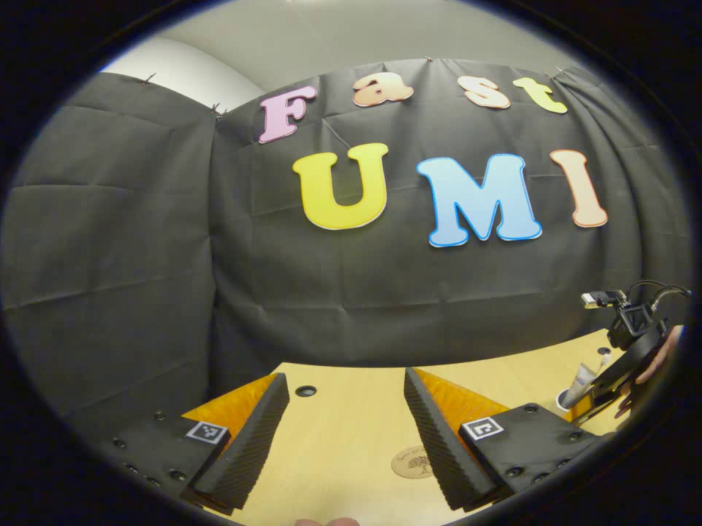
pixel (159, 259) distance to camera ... 31.2 inches
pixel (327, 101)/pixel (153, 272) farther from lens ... Pixel (327, 101)
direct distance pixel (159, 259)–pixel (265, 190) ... 25.0 inches
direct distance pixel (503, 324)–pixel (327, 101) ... 55.4 inches
